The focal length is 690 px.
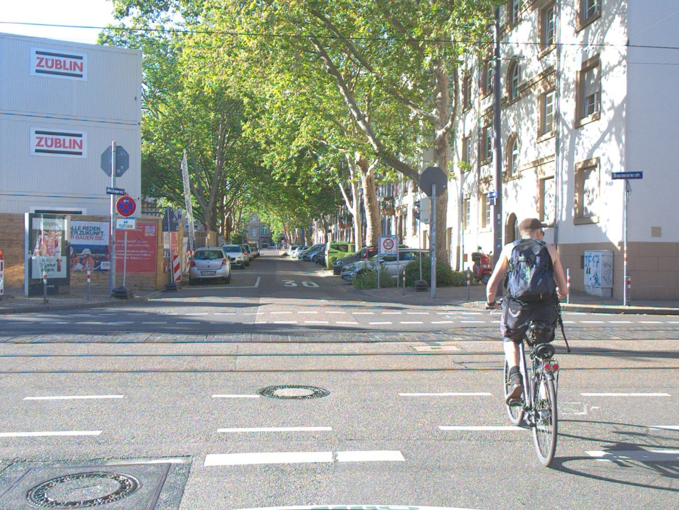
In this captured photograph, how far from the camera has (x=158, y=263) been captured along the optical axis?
2490 centimetres

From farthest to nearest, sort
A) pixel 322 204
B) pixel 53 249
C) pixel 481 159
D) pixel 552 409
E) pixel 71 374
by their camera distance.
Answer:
pixel 322 204 → pixel 481 159 → pixel 53 249 → pixel 71 374 → pixel 552 409

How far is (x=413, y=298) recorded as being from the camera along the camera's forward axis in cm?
2196

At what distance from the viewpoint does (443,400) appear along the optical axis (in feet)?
23.0

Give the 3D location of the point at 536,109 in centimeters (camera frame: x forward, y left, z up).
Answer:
(2743, -785, 551)

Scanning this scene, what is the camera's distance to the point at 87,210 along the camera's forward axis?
26.1m

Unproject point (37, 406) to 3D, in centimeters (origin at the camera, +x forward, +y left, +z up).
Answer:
(661, 293, -140)

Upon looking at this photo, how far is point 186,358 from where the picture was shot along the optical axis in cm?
978

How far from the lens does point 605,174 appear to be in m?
21.8

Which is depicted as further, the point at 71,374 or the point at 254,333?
the point at 254,333

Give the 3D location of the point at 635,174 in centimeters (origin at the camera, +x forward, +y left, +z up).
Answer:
(1910, -820, 212)

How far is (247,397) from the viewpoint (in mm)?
7211

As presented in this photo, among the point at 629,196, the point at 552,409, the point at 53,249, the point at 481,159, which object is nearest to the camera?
the point at 552,409

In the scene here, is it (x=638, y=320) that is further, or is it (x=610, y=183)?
(x=610, y=183)

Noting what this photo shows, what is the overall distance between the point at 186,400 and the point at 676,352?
25.3 feet

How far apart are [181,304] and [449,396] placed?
13.4 meters

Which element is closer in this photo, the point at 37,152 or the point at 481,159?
the point at 37,152

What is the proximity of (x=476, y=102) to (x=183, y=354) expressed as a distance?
92.9 feet

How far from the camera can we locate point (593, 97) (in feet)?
77.6

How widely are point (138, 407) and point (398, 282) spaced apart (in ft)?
61.3

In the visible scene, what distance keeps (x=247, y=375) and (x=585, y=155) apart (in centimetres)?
1795

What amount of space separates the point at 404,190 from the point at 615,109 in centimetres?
3290

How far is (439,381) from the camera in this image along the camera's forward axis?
315 inches
